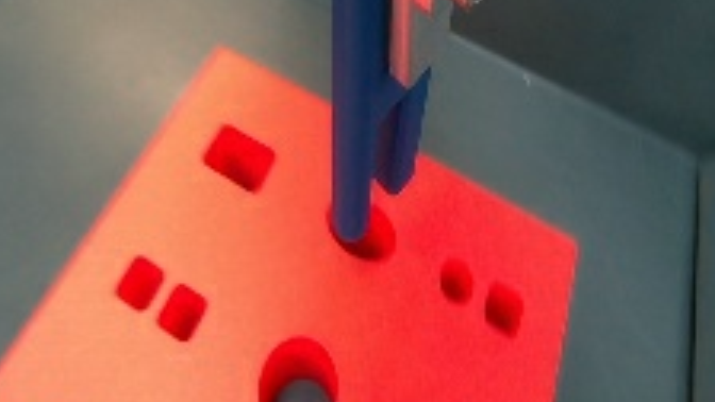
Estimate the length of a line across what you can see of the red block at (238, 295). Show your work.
Actual size ≈ 25.6 cm
Edges: (49, 295), (569, 295)
Size in the image = 569 - 49 = 520 px
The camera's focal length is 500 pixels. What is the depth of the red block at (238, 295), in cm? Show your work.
Distance from the camera = focal length × actual size / size in the image = 500 × 25.6 / 520 = 24.6 cm
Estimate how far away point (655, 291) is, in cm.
31.6
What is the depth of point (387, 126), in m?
0.183
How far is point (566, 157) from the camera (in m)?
0.359
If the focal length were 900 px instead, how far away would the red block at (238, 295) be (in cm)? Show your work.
Distance from the camera = focal length × actual size / size in the image = 900 × 25.6 / 520 = 44.3 cm
